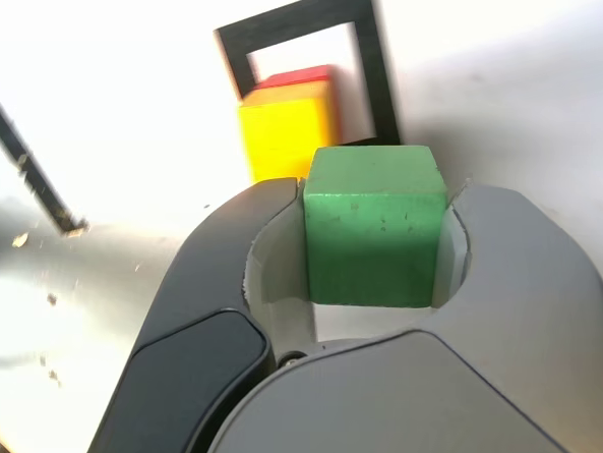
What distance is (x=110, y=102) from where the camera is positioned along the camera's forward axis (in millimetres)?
270

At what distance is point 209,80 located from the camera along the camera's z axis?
0.253m

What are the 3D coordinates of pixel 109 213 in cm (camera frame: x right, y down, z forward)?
(-15.3, -1.1, 31.7)

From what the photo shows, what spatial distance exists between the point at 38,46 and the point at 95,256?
6.56 inches

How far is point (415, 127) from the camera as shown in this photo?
250 millimetres

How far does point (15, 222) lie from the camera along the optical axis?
0.336 meters

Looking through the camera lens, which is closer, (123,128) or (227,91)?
(227,91)

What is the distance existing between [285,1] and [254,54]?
0.035 meters

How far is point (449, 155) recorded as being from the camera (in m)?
0.256

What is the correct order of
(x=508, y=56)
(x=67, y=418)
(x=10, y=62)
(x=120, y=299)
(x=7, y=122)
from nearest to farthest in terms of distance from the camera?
(x=508, y=56), (x=10, y=62), (x=7, y=122), (x=120, y=299), (x=67, y=418)

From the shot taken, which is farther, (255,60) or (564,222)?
(564,222)

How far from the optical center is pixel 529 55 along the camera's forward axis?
22.0cm

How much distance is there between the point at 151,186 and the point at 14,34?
12.7 centimetres

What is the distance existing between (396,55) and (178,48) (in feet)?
0.438

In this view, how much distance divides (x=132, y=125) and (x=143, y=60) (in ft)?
0.152

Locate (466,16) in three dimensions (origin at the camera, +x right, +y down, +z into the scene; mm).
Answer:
(91, -116, 215)

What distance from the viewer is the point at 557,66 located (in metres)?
0.221

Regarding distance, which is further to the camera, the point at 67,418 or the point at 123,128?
the point at 67,418

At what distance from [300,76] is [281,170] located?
0.063 metres

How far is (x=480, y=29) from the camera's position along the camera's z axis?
0.217 m

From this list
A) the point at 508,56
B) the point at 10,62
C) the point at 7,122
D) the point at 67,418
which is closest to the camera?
the point at 508,56

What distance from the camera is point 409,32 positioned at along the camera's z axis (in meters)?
0.223

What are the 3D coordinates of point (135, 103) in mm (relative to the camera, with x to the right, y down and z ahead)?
(-112, -83, 268)
